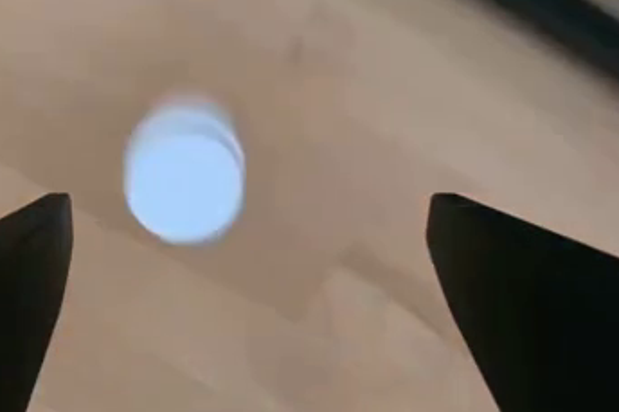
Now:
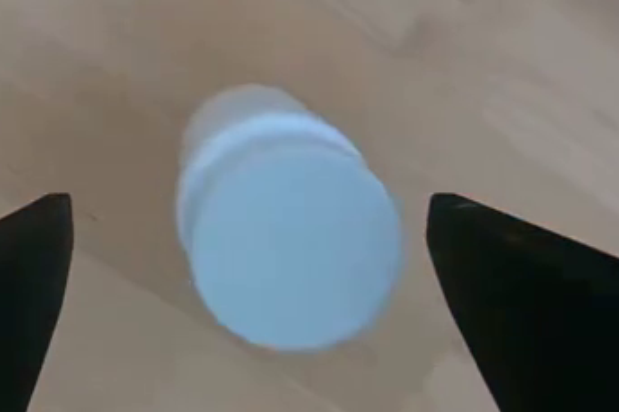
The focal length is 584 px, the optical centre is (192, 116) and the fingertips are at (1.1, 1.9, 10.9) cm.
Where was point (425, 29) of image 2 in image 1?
[299, 48]
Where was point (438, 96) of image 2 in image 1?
[313, 93]
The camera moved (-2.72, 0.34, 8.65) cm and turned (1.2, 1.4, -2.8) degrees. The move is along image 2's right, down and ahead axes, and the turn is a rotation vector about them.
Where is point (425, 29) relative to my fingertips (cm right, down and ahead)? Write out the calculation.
In image 1: (299, 48)
Lens distortion: small
Corrected for the turn = (299, 48) rotated by (-1.2, -1.4, 2.8) degrees = (287, 66)
Parallax in x = 287 - 425 = -138 px
Pixels from centre = 287 - 192 = 95 px
Depth = (focal length * move right - pixels from centre * move ahead) / parallax = (584 * (-2.72) - 95 * 8.65) / (-138) = (-1588.48 - 821.75) / (-138) = -2410.23 / (-138) = 17.5 cm
Right of the camera = (x - centre x) * depth / focal length = (425 - 192) * 17.5 / 584 = 7.0 cm
Down from the camera = (y - centre y) * depth / focal length = (29 - 116) * 17.5 / 584 = -2.6 cm
Offset = (right, down, depth) - fingertips = (7.0, -2.6, 17.5) - (1.1, 1.9, 10.9) = (5.9, -4.5, 6.6) cm
Would the fingertips close on that exact spot? no
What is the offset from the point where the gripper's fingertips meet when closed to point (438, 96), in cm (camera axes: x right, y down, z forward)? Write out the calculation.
In image 1: (313, 93)
Lens distortion: small
Corrected for the turn = (313, 93) rotated by (-1.2, -1.4, 2.8) degrees = (299, 111)
Parallax in x = 299 - 438 = -139 px
Pixels from centre = 299 - 192 = 107 px
Depth = (focal length * move right - pixels from centre * move ahead) / parallax = (584 * (-2.72) - 107 * 8.65) / (-139) = (-1588.48 - 925.55) / (-139) = -2514.03 / (-139) = 18.1 cm
Right of the camera = (x - centre x) * depth / focal length = (438 - 192) * 18.1 / 584 = 7.6 cm
Down from the camera = (y - centre y) * depth / focal length = (96 - 116) * 18.1 / 584 = -0.6 cm
Offset = (right, down, depth) - fingertips = (7.6, -0.6, 18.1) - (1.1, 1.9, 10.9) = (6.5, -2.5, 7.2) cm
Would the fingertips close on that exact spot? no
